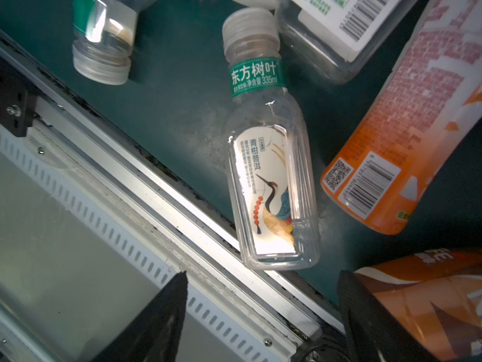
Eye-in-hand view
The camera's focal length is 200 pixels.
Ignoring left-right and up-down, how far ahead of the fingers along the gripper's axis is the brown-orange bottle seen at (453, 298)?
Something like 1.4 cm.

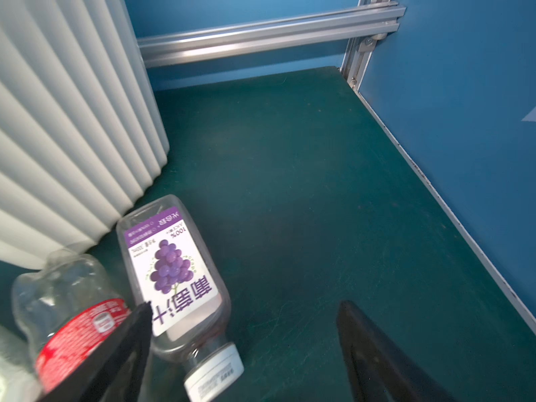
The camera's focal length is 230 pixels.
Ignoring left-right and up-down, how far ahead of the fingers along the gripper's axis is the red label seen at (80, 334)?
Something like 3.4 cm.

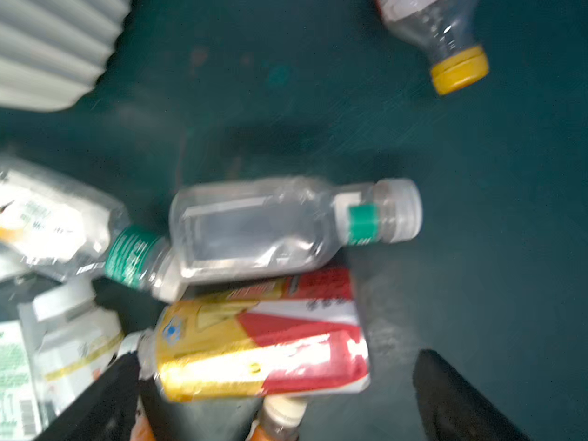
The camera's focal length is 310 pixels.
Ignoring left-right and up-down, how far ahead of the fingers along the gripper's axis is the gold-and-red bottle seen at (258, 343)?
Something like 7.2 cm.

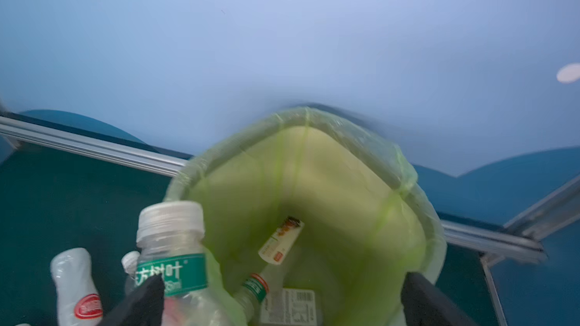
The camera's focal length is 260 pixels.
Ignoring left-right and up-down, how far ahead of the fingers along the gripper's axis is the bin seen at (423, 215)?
Something like 16.3 cm.

